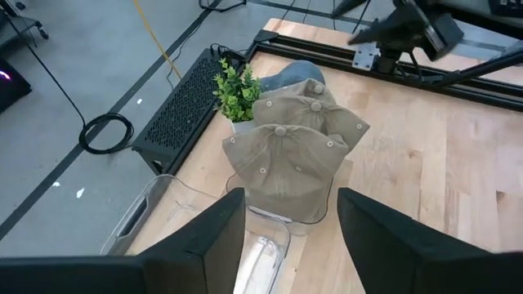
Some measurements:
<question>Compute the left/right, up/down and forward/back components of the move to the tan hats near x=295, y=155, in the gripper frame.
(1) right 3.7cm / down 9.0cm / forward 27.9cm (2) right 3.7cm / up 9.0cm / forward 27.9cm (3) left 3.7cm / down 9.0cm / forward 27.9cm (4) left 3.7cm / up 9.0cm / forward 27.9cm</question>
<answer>1</answer>
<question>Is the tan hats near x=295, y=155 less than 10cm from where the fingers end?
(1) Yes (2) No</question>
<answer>2</answer>
